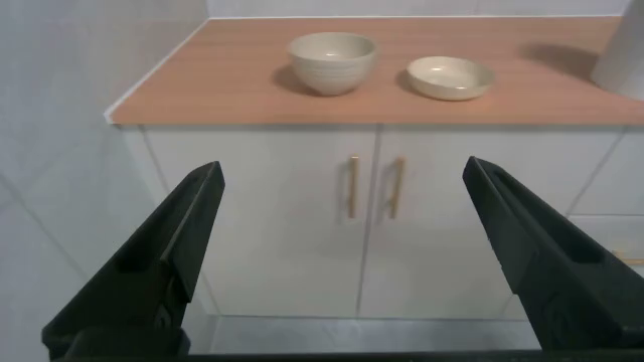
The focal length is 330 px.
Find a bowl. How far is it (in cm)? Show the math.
Location: (332, 61)
Endpoints: (292, 64), (372, 64)
Span in the image = 372 - 292 = 80 px
Real span ~ 12.3 cm
Distance = focal length * real span / span in the image = 330 * 12.3 / 80 = 50.7 cm
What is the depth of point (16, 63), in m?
0.36
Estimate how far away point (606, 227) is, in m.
0.68
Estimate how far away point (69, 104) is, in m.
0.43
